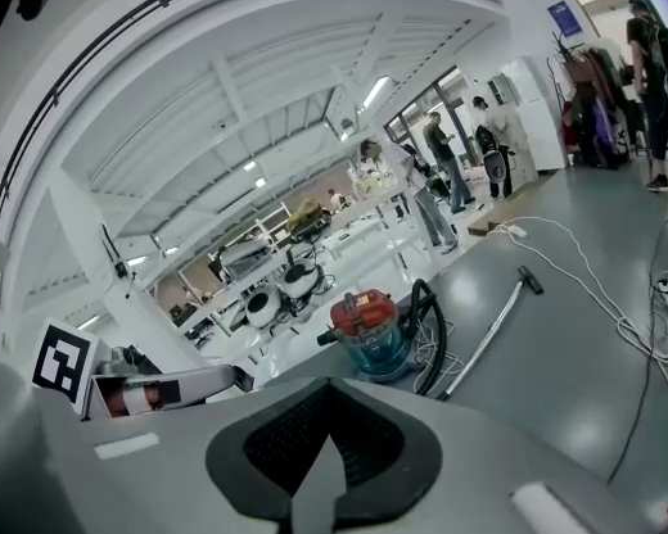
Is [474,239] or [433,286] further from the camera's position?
[474,239]

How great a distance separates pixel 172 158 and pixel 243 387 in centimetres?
295.0

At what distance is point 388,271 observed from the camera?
222.9 cm

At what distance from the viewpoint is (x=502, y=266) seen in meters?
1.055

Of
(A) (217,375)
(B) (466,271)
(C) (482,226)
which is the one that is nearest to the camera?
(A) (217,375)

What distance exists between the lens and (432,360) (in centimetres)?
83.2

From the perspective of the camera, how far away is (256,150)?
147.4 centimetres

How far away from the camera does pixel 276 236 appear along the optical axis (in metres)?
5.288

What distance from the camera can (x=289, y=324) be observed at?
1.268m

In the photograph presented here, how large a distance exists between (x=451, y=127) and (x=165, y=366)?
5.829 meters

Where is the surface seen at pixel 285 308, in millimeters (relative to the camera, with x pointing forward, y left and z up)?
(1351, 347, -299)

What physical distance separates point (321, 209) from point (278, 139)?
90.1 cm

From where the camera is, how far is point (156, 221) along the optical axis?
132.1cm

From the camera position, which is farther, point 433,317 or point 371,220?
point 371,220

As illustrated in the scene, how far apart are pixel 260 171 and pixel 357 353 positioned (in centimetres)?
438.4

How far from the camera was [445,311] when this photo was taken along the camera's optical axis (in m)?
1.062

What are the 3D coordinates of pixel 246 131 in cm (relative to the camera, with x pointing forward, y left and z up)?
(107.7, 56.9, 89.8)

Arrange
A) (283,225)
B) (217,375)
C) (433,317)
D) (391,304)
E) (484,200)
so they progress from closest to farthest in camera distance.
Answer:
(217,375) < (391,304) < (433,317) < (484,200) < (283,225)

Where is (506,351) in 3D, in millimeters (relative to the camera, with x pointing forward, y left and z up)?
(637, -757, -354)

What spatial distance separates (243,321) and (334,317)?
1.375 metres

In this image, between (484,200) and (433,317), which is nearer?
(433,317)

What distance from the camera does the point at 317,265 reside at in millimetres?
1413

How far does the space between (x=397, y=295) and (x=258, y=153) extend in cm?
178.4
